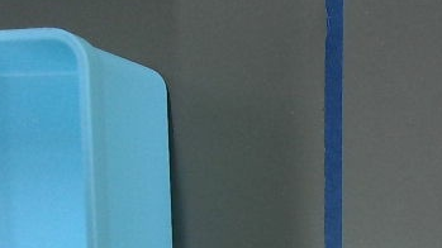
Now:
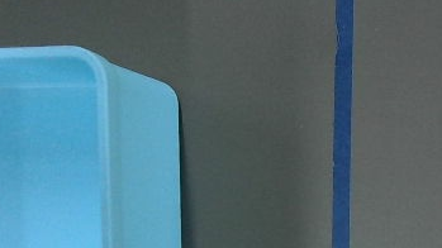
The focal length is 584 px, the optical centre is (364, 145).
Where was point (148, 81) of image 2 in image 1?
[134, 67]
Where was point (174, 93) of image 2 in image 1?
[161, 79]
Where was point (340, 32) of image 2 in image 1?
[329, 16]
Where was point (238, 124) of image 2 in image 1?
[228, 111]
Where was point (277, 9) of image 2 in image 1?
out of view
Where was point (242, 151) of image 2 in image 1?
[232, 138]
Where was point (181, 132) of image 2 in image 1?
[170, 119]
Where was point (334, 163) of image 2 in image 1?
[326, 150]
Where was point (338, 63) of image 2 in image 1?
[329, 48]
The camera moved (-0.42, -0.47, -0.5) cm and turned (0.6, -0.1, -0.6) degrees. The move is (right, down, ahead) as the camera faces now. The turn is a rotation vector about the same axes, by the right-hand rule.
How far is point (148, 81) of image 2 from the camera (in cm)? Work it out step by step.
Same point in image 1: (134, 67)
Lens distortion: small
Without the rotation = (134, 67) rotated by (-0.6, 0.1, 0.6) degrees = (136, 71)
Disparity in x = 136 − 148 = -12 px
Pixels from centre = 136 − 364 = -228 px
Depth = (focal length × move right − pixels from centre × move ahead) ÷ disparity = (584 × (-0.42) − (-228) × (-0.5)) ÷ (-12) = (-245.28 − 114) ÷ (-12) = -359.28 ÷ (-12) = 29.9 cm
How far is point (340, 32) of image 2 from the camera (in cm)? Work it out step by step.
Same point in image 1: (329, 16)
Lens distortion: small
Without the rotation = (329, 16) rotated by (-0.6, 0.1, 0.6) degrees = (331, 22)
Disparity in y = 22 − 32 = -10 px
Pixels from centre = 22 − 145 = -123 px
Depth = (focal length × move down − pixels from centre × move ahead) ÷ disparity = (584 × (-0.47) − (-123) × (-0.5)) ÷ (-10) = (-274.48 − 61.5) ÷ (-10) = -335.98 ÷ (-10) = 33.6 cm
